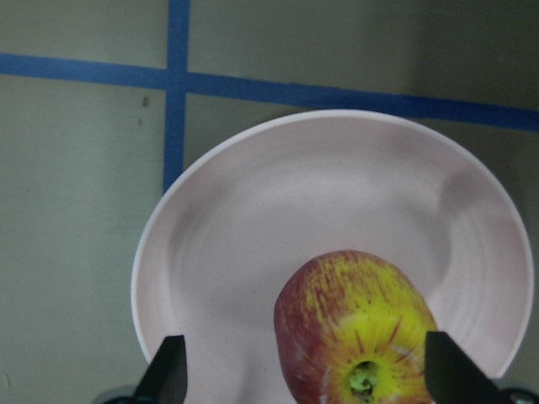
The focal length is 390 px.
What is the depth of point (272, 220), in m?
0.205
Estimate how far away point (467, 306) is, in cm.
21.1
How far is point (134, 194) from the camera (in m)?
0.208
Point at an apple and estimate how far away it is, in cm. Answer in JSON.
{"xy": [359, 327], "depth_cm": 14.7}
